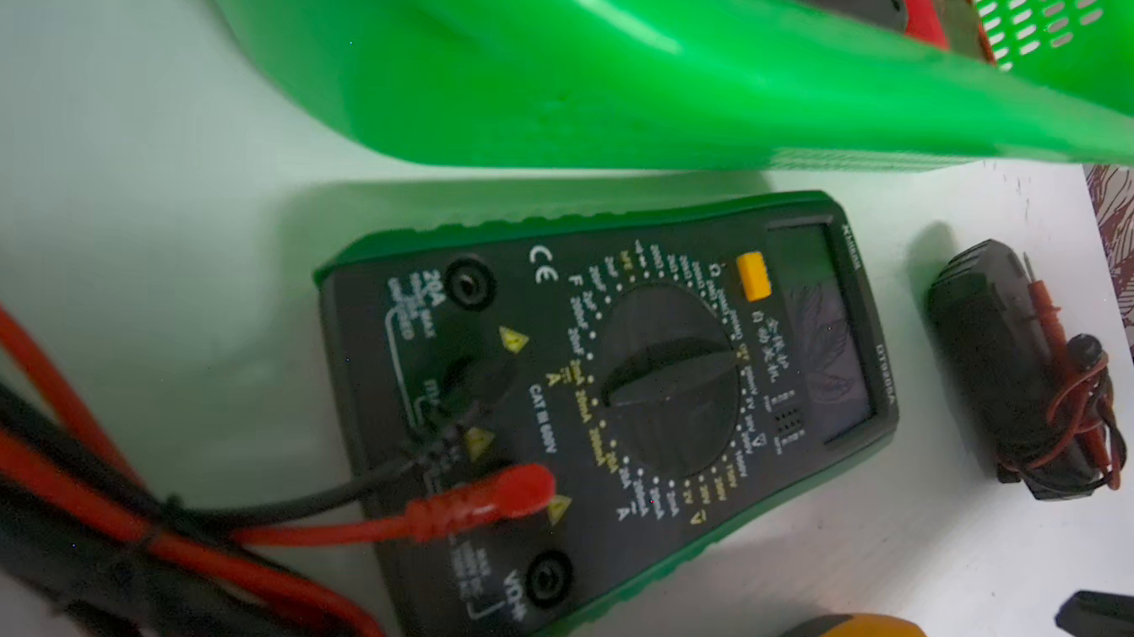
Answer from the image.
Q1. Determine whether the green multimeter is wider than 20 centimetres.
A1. nope

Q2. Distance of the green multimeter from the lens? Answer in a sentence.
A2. The camera is separated from the green multimeter by 14 centimetres.

